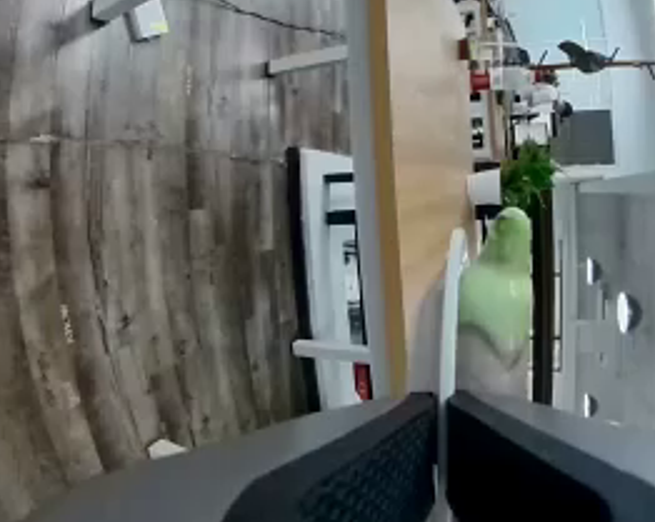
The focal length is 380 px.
### Give me the range from the camera to the spot at pixel (306, 156).
about 4.8 feet

### Find the real distance, not the image one, between the spot at pixel (593, 400) and the spot at pixel (246, 86).
about 26.3 feet

### Find the real distance, not the image one, between the spot at pixel (383, 216) and the spot at pixel (236, 298).
about 3.0 feet

### Range to the spot at pixel (593, 400)?
about 19.9 feet

### how far away is the spot at pixel (246, 86) from the camera in this shot
about 4.1 feet

### For this image, determine the depth of the spot at pixel (383, 216).
about 1.6 feet

